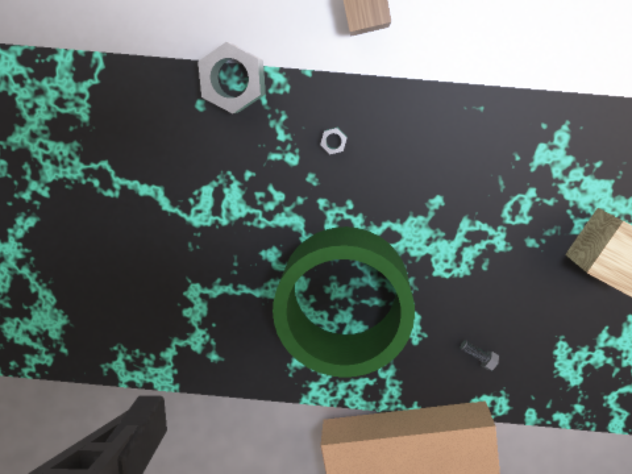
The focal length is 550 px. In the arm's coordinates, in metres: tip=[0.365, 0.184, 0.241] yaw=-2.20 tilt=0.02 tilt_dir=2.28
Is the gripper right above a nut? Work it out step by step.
Nut: pixel (333, 149)
Going straight down, the gripper lands at: (373, 190)
Offset right in the picture ≈ -0.027 m
Offset up in the picture ≈ 0.031 m
Picture right, in the arm's axes = (cos(yaw), sin(yaw)) = (cos(-2.20), sin(-2.20)) = (-0.589, -0.808)
Picture up, in the arm's axes = (-sin(yaw), cos(yaw)) = (0.808, -0.589)
Move = offset right × picture right + offset up × picture up = -0.027 × (-0.589, -0.808) + 0.031 × (0.808, -0.589) = (0.041, 0.004) m
Target = tip + move = (0.365, 0.184) + (0.041, 0.004) = (0.406, 0.188) m
Distance to move = √(0.041² + 0.004²) = 0.041 m
Lined up (within 0.02 m)? 0.041 ≥ 0.02, so no
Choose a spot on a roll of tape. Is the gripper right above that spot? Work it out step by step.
Roll of tape: pixel (337, 345)
Going straight down, the gripper lands at: (373, 190)
Offset right in the picture ≈ -0.025 m
Offset up in the picture ≈ -0.111 m
Picture right, in the arm's axes = (cos(yaw), sin(yaw)) = (cos(-2.20), sin(-2.20)) = (-0.589, -0.808)
Picture up, in the arm's axes = (-sin(yaw), cos(yaw)) = (0.808, -0.589)
Move = offset right × picture right + offset up × picture up = -0.025 × (-0.589, -0.808) + (-0.111) × (0.808, -0.589) = (-0.075, 0.086) m
Target = tip + move = (0.365, 0.184) + (-0.075, 0.086) = (0.290, 0.270) m
Distance to move = √((-0.075)² + 0.086²) = 0.114 m
Lined up (within 0.02 m)? 0.114 ≥ 0.02, so no
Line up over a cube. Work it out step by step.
Cube: pixel (619, 253)
Going straight down, the gripper lands at: (373, 190)
Offset right in the picture ≈ 0.159 m
Offset up in the picture ≈ -0.033 m
Picture right, in the arm's axes = (cos(yaw), sin(yaw)) = (cos(-2.20), sin(-2.20)) = (-0.589, -0.808)
Picture up, in the arm's axes = (-sin(yaw), cos(yaw)) = (0.808, -0.589)
Move = offset right × picture right + offset up × picture up = 0.159 × (-0.589, -0.808) + (-0.033) × (0.808, -0.589) = (-0.120, -0.109) m
Target = tip + move = (0.365, 0.184) + (-0.120, -0.109) = (0.245, 0.075) m
Distance to move = √((-0.120)² + (-0.109)²) = 0.162 m
Already lined up (within 0.02 m)? 0.162 ≥ 0.02, so no
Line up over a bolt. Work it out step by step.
Bolt: pixel (482, 356)
Going straight down, the gripper lands at: (373, 190)
Offset right in the picture ≈ 0.084 m
Offset up in the picture ≈ -0.123 m
Picture right, in the arm's axes = (cos(yaw), sin(yaw)) = (cos(-2.20), sin(-2.20)) = (-0.589, -0.808)
Picture up, in the arm's axes = (-sin(yaw), cos(yaw)) = (0.808, -0.589)
Move = offset right × picture right + offset up × picture up = 0.084 × (-0.589, -0.808) + (-0.123) × (0.808, -0.589) = (-0.149, 0.005) m
Target = tip + move = (0.365, 0.184) + (-0.149, 0.005) = (0.216, 0.189) m
Distance to move = √((-0.149)² + 0.005²) = 0.149 m
Already lined up (within 0.02 m)? 0.149 ≥ 0.02, so no
